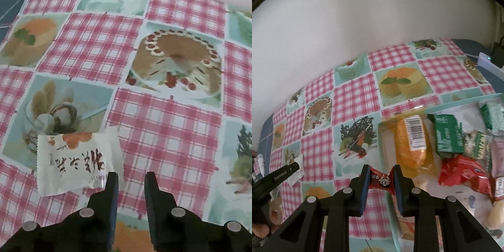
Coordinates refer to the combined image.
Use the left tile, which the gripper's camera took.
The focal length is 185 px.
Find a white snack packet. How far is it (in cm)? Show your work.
Pixel: (76, 163)
Edges: (76, 132), (82, 189)
Span in the image = √((82 - 76)² + (189 - 132)²) = 57 px
Physical span ≈ 6.0 cm
Distance = focal length × physical span / span in the image = 185 × 6.0 / 57 = 19.5 cm
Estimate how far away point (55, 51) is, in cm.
23.5
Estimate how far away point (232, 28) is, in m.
0.223
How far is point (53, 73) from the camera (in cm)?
22.2
